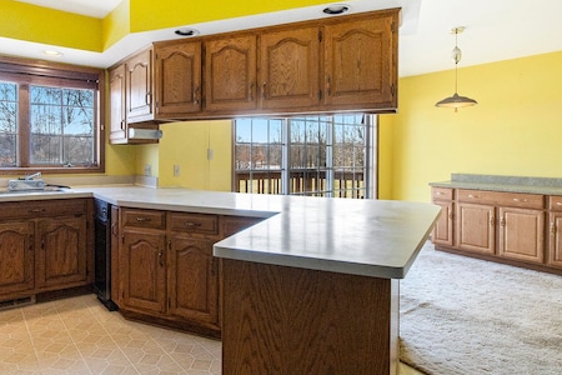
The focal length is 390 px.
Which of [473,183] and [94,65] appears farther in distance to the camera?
[473,183]

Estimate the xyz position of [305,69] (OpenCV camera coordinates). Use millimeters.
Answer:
(157, -807, 2671)

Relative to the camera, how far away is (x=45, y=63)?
3438 mm

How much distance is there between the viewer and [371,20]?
251 cm

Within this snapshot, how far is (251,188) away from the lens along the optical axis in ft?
14.5

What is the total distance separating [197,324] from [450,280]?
8.62 ft

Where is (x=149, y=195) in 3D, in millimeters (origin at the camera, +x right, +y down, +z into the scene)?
(-1037, 62, 2981)

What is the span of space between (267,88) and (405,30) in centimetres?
111

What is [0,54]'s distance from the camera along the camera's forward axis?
10.5 ft

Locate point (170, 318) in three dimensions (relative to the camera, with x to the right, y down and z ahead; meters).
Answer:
(-0.77, 0.89, 2.67)

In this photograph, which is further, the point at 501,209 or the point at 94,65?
the point at 501,209

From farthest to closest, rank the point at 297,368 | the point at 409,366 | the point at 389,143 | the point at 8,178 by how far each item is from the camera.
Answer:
the point at 389,143, the point at 8,178, the point at 409,366, the point at 297,368

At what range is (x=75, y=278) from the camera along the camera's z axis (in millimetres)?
3183

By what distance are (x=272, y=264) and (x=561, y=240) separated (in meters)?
4.15

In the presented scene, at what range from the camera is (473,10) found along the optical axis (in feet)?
10.9

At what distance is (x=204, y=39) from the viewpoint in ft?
9.54

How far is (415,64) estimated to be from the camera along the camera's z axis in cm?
520

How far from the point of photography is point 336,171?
582 centimetres

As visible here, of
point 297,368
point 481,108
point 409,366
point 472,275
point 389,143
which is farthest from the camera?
point 389,143

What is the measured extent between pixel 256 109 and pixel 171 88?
29.6 inches

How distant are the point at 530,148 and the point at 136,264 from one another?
4.62 metres

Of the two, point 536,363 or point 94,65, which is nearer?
point 536,363

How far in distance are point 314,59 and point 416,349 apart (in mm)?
1973
